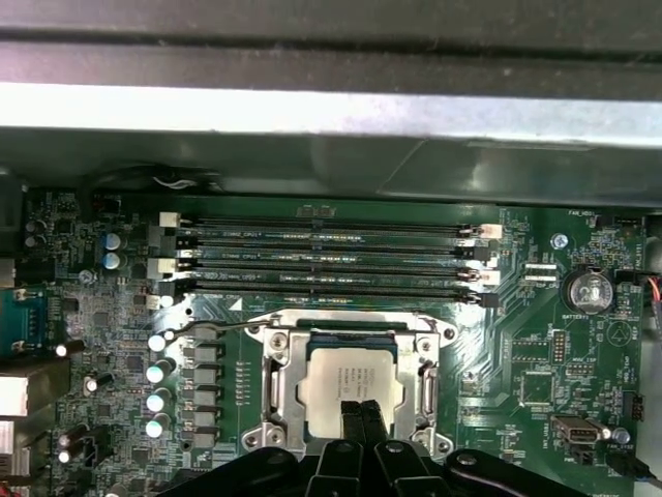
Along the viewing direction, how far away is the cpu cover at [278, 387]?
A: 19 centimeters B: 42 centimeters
A: 19 centimeters
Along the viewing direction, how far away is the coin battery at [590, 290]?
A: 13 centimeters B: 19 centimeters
B: 19 centimeters
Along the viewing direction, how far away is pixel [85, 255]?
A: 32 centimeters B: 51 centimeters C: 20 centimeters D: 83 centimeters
C: 20 centimeters
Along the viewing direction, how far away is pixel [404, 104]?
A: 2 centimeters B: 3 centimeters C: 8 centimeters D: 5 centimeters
D: 5 centimeters
